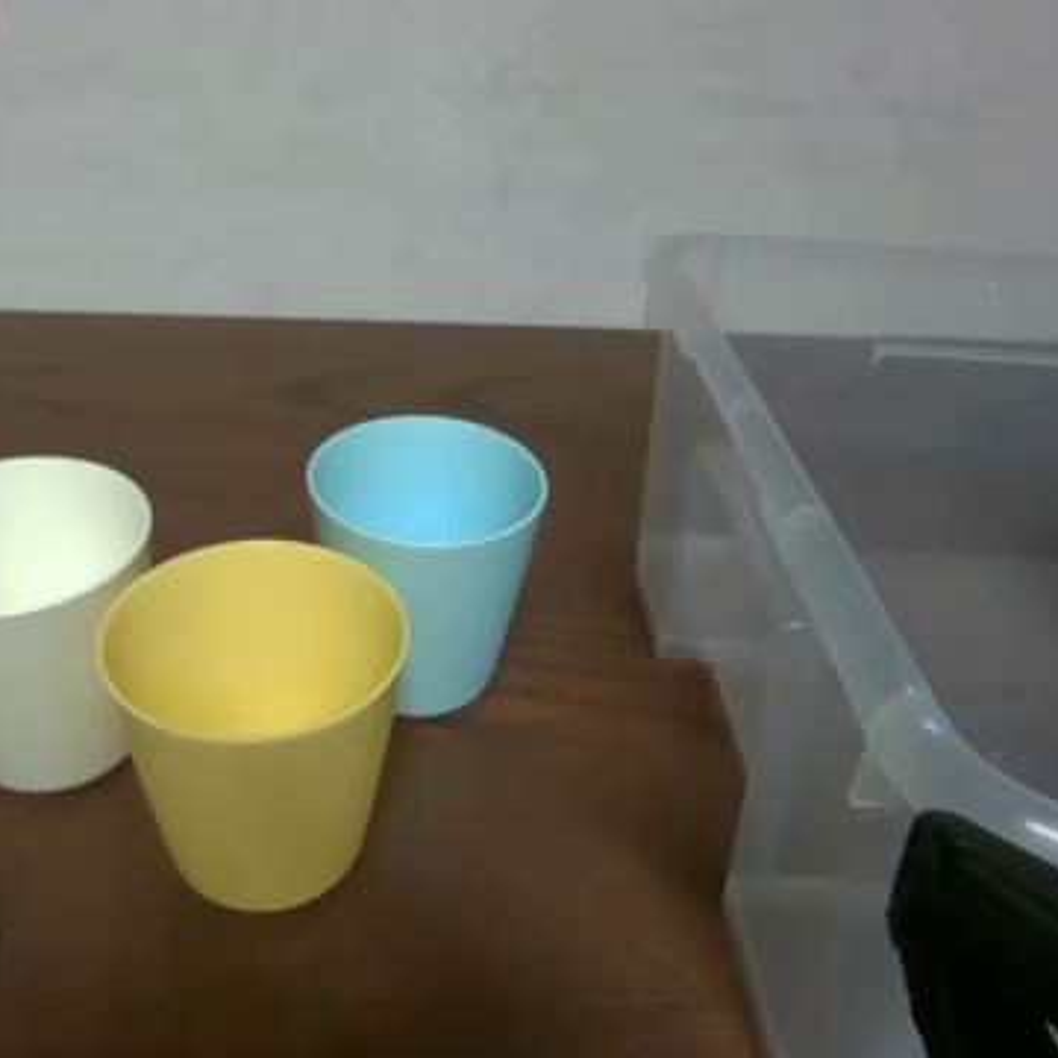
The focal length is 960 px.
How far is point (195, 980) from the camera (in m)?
0.253
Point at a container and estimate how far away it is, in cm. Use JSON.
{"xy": [938, 412], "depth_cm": 37.6}
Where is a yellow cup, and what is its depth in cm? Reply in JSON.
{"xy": [254, 636], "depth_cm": 27.9}
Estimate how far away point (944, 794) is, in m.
0.146
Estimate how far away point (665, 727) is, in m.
0.336
